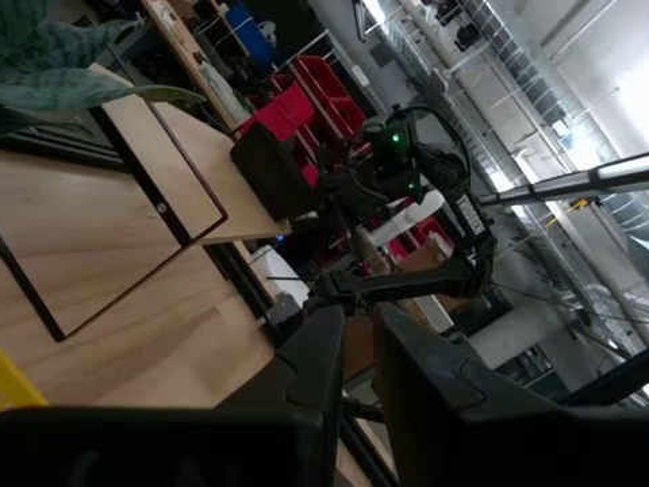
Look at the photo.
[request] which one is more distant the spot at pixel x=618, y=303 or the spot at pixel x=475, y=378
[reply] I think the spot at pixel x=618, y=303.
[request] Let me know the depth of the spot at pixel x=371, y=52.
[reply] Close to 468.8cm.
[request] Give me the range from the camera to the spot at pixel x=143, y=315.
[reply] 49.8cm.
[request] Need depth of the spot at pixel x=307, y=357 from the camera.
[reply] The depth is 7.3cm.
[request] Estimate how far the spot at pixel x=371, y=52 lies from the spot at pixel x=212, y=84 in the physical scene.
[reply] About 280.5cm apart.
